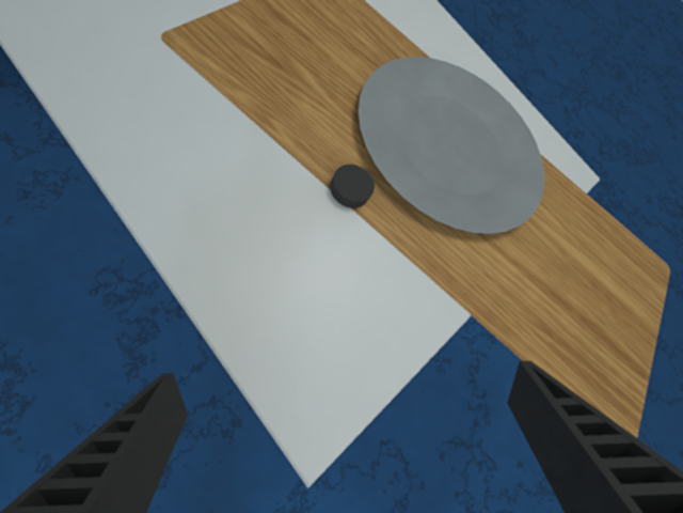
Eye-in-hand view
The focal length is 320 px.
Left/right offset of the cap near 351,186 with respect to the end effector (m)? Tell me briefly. 0.013 m right, approximately.
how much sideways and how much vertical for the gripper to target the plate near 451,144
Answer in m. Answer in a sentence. The move is 0.138 m right and 0.023 m up.
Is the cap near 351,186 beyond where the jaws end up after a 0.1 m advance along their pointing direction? yep
